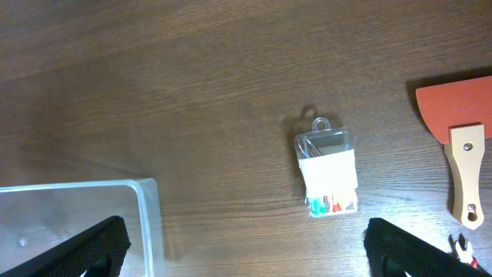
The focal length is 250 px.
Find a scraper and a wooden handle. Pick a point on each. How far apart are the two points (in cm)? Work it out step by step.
Scraper: pixel (455, 103), depth ≈ 28.9 cm
Wooden handle: pixel (465, 147), depth ≈ 29.4 cm
Offset across the image ≈ 5.4 cm
Depth offset = 29.4 - 28.9 = 0.5 cm
Distance = sqrt(offset across the image^2 + depth offset^2) = sqrt(5.4^2 + 0.5^2) = 5.4 cm
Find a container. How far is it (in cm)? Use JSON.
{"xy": [48, 211], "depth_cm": 41.6}
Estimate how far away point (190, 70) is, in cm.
34.8
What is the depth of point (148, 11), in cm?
34.7
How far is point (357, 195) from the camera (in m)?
0.334
